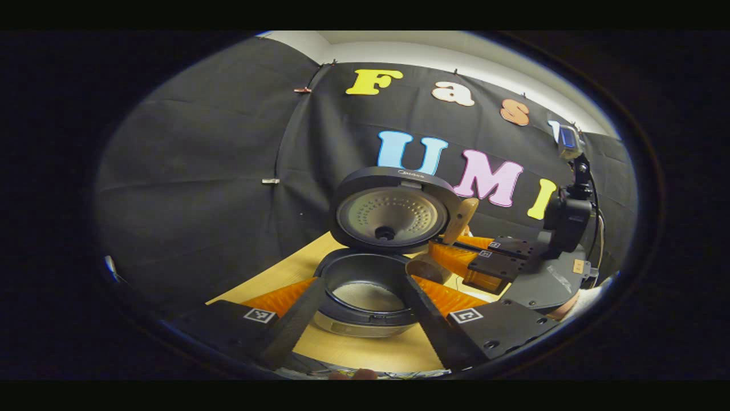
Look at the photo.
* **depth of the point at 308,181 (millimetres):** 931
* **depth of the point at 403,145 (millimetres):** 790
* **depth of the point at 365,92 (millimetres):** 744
* **depth of the point at 291,142 (millimetres):** 854
* **depth of the point at 397,108 (millimetres):** 746
* **depth of the point at 431,185 (millimetres):** 255
* **the point at 396,72 z distance from camera (millimetres):** 683
* **spatial distance the point at 403,145 to the point at 431,185 (millimetres):** 611
